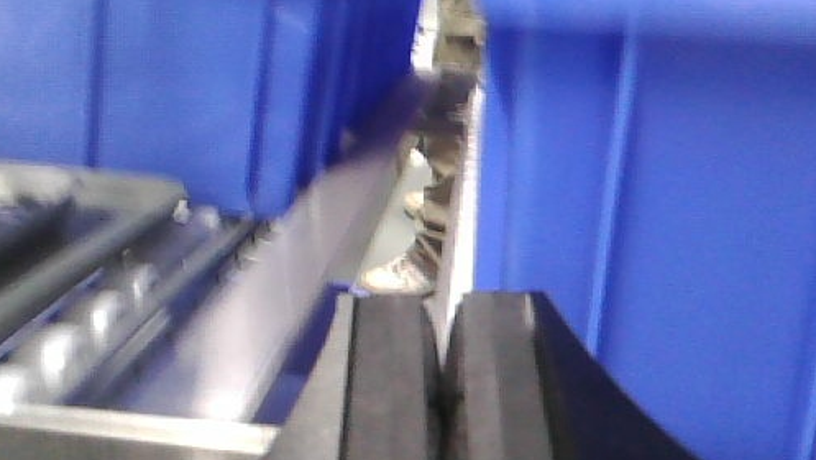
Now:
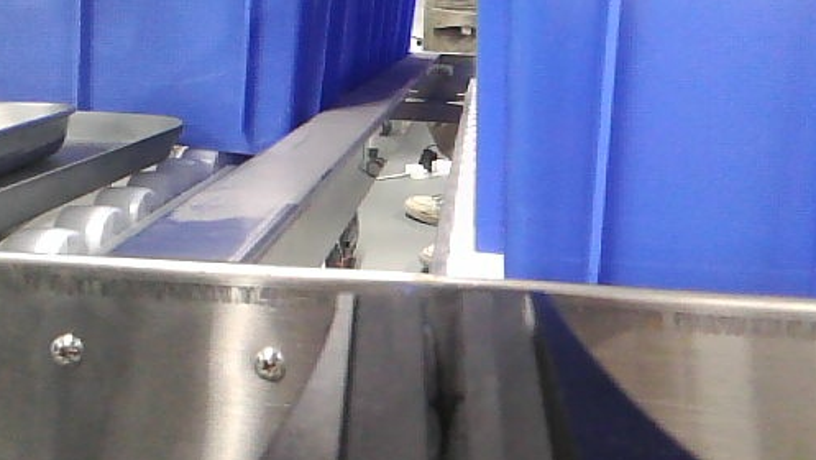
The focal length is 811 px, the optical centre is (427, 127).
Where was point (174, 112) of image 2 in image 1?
[177, 169]
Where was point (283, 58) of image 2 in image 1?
[287, 126]
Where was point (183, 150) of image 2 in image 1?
[185, 206]
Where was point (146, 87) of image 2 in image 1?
[152, 150]
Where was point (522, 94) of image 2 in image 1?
[522, 270]
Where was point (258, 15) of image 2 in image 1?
[264, 85]
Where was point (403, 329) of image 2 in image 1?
on the gripper
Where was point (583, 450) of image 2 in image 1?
on the gripper
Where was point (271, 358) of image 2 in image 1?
out of view
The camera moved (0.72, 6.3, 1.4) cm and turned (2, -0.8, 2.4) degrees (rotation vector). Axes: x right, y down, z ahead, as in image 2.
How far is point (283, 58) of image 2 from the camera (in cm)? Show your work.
In image 1: (287, 126)
Lens distortion: small
Corrected for the turn = (287, 126) rotated by (-2, 0.8, -2.4) degrees = (299, 160)
Disparity in y = 160 - 58 = 102 px
Pixels from centre = 160 - 127 = 33 px
Depth = (focal length * move down - pixels from centre * move ahead) / disparity = (811 * 6.3 - 33 * 1.4) / 102 = (5109.3 - 46.2) / 102 = 5063.1 / 102 = 49.6 cm
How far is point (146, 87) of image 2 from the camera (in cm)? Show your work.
In image 1: (152, 150)
Lens distortion: small
Corrected for the turn = (152, 150) rotated by (-2, 0.8, -2.4) degrees = (166, 189)
Disparity in y = 189 - 87 = 102 px
Pixels from centre = 189 - 127 = 62 px
Depth = (focal length * move down - pixels from centre * move ahead) / disparity = (811 * 6.3 - 62 * 1.4) / 102 = (5109.3 - 86.8) / 102 = 5022.5 / 102 = 49.2 cm
